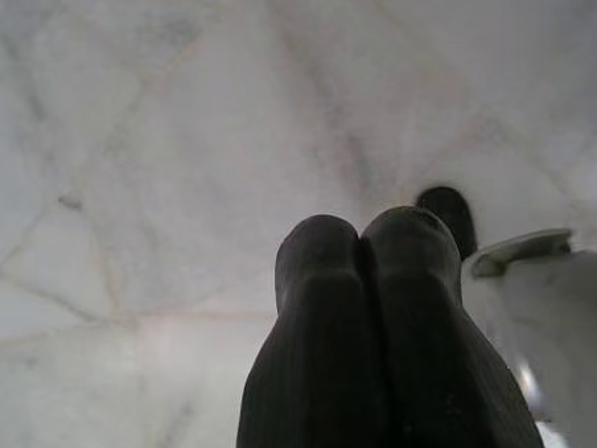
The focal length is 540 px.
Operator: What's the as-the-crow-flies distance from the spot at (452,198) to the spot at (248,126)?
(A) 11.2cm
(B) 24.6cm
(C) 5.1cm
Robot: (B) 24.6cm
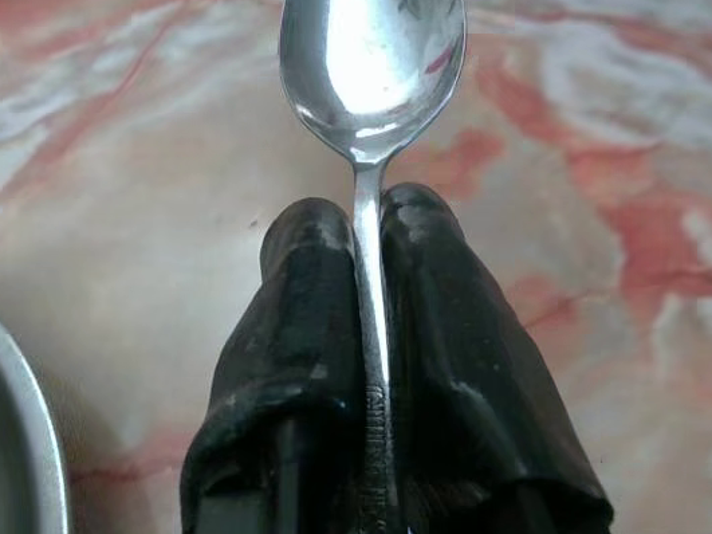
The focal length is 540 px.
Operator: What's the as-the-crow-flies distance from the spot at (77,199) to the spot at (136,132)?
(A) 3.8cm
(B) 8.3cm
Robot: (A) 3.8cm
